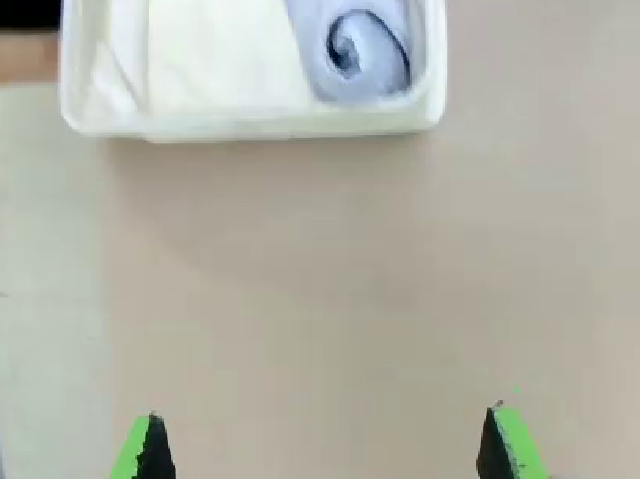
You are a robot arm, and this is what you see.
Input: The spot at [420, 263] is less than 30 cm from camera, true? Reply YES or NO.
Output: NO.
Input: Where along the depth axis is the spot at [91, 476], counting from the camera? (in cm) Tell me briefly.
Output: Looks like 161.6 cm.
Input: The spot at [420, 263] is how far from the spot at [368, 269]? (in cm) Tell me briefly.
Output: About 4.6 cm apart.
Input: Say the depth of the spot at [73, 170]. (in cm) Tell me briefly.
Output: 151.5 cm.
Input: Estimate depth: the spot at [258, 307]. (in cm) Answer in a sentence.
Output: It's 51.7 cm away.
Input: I want to know how far the spot at [73, 170] is from the spot at [38, 398]. (in cm) Tell me briefly.
Output: Straight line: 73.8 cm.
Input: Where along the depth axis is the spot at [368, 269], counting from the camera? (in cm) Answer in a sentence.
Output: Its depth is about 49.6 cm.
Input: Which one is closer to the lens, the spot at [38, 398] or the spot at [461, 327], in this image? Answer in a sentence.
Output: I'd say the spot at [461, 327].
